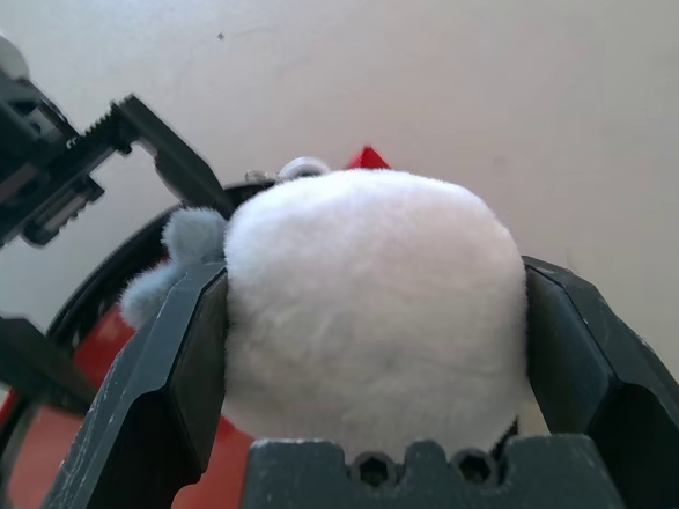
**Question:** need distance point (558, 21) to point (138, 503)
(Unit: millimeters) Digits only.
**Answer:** 301

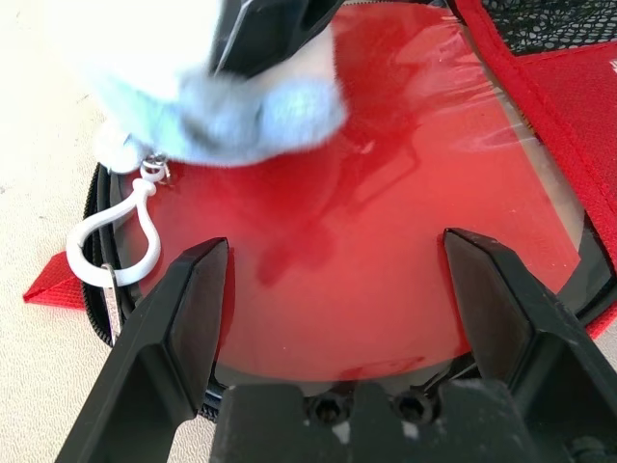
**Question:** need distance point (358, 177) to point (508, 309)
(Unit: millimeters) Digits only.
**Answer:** 77

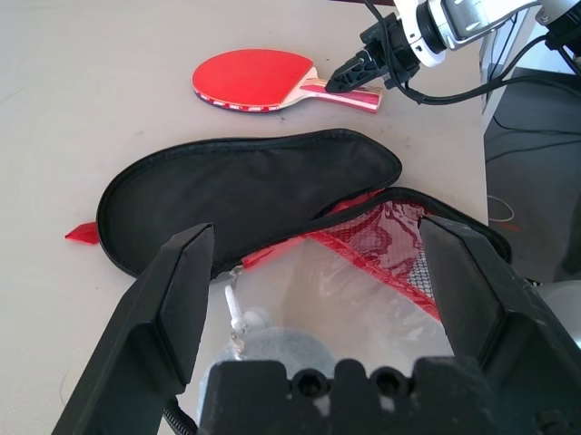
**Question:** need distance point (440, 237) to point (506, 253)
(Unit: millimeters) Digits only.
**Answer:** 223

